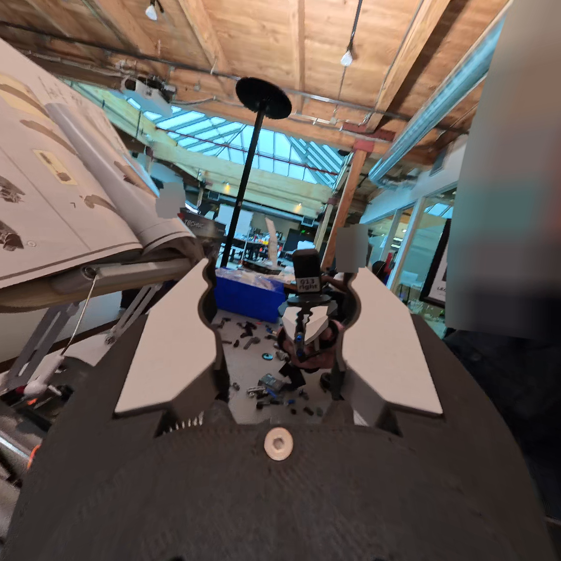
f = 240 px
the spot at pixel (177, 89) depth from viewpoint: 424cm
lens-to-spot at pixel (360, 155) distance: 409cm
the spot at pixel (409, 259) camera distance: 445cm
the spot at pixel (268, 10) → the spot at pixel (360, 155) length: 227cm
the spot at pixel (544, 356) observed depth: 31cm
farthest of the spot at pixel (268, 10) and the spot at pixel (36, 244): the spot at pixel (268, 10)
camera-to-spot at pixel (379, 14) distance: 240cm
distance between the spot at pixel (36, 244) and the spot at pixel (409, 259): 503cm
